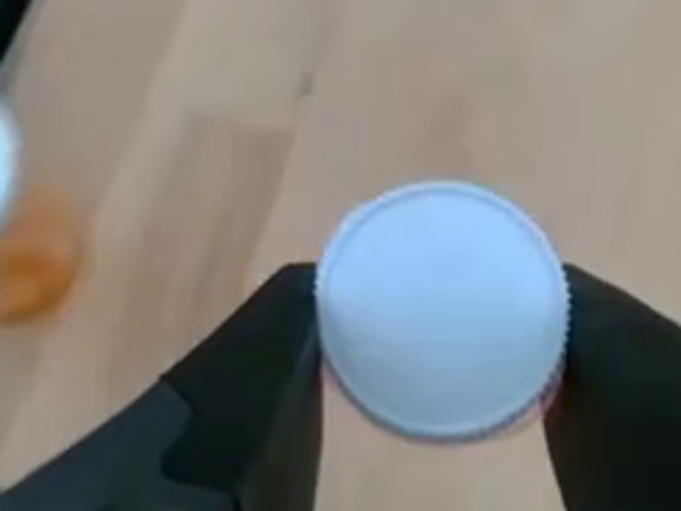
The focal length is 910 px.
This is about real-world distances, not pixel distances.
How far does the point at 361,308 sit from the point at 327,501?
15.4 cm

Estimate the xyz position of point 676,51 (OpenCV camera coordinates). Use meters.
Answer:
(0.103, -0.062, 0.271)

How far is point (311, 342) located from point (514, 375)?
0.020 m

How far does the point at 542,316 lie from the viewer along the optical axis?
9.2 centimetres

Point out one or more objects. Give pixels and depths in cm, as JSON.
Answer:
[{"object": "white-capped bottle", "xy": [442, 302], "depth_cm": 9.3}]

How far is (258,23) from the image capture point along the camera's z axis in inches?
10.91

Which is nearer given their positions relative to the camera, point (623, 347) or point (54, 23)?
point (623, 347)

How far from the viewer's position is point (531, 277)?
9.3 cm

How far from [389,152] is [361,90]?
2.2cm

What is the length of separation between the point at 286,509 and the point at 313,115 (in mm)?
197

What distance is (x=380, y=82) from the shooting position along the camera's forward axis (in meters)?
0.270

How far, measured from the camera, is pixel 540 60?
10.67 inches

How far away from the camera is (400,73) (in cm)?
27.0

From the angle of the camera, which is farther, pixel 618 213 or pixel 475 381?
pixel 618 213

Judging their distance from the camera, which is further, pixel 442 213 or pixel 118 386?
pixel 118 386

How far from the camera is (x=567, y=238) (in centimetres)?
25.4

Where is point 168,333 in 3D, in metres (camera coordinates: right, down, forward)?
(-0.047, 0.021, 0.249)

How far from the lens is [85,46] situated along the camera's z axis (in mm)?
276
